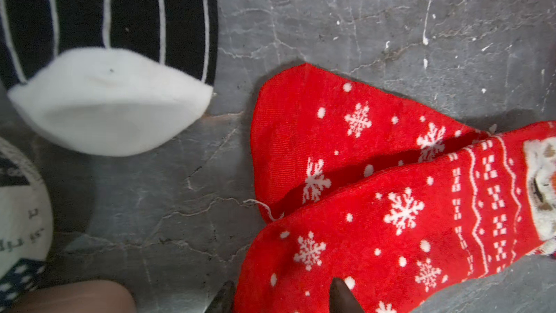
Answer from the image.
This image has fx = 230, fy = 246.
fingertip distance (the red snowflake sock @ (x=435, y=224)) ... 3.7 inches
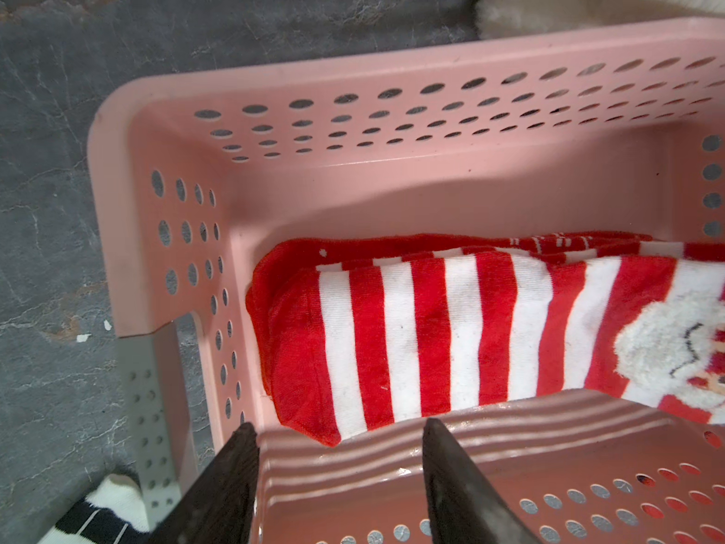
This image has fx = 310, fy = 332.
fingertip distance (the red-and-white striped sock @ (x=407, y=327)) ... 2.4 inches
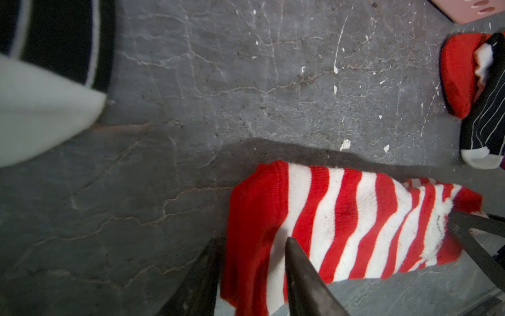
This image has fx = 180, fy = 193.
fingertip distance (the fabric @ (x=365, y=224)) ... 3.0 inches
